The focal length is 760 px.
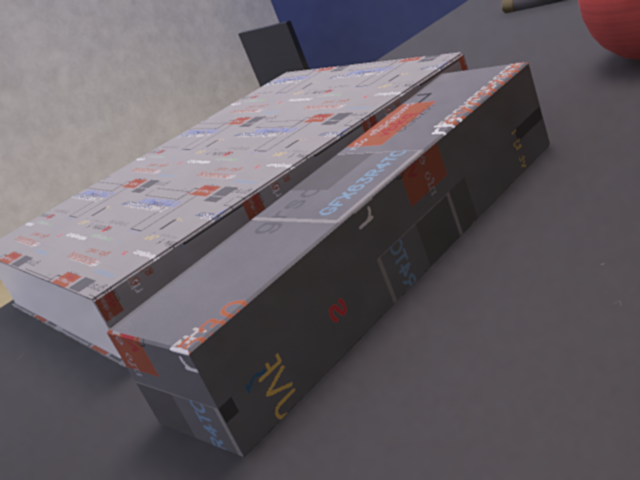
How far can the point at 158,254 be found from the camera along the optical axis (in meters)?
0.294

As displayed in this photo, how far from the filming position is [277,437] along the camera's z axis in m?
0.225

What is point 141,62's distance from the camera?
3.593m

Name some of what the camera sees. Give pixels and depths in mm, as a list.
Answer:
- box (328,259): 242 mm

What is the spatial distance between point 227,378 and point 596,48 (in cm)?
31.3

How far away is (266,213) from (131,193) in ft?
0.438

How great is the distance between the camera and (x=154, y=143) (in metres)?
3.658

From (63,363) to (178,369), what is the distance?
0.128 m

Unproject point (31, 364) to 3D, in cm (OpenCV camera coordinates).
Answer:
(-12.6, 5.5, 33.5)

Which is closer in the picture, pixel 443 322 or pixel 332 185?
pixel 443 322

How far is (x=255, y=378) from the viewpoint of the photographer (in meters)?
0.223

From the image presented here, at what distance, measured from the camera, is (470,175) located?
29.3 cm

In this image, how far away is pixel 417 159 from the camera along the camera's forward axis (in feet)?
0.888

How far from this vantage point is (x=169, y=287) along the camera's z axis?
249 millimetres

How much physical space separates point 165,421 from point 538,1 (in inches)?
16.98

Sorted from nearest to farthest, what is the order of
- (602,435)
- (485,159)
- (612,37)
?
1. (602,435)
2. (485,159)
3. (612,37)

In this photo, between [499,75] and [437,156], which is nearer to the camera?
[437,156]

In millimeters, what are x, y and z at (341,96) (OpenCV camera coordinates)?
(11, -75, 399)
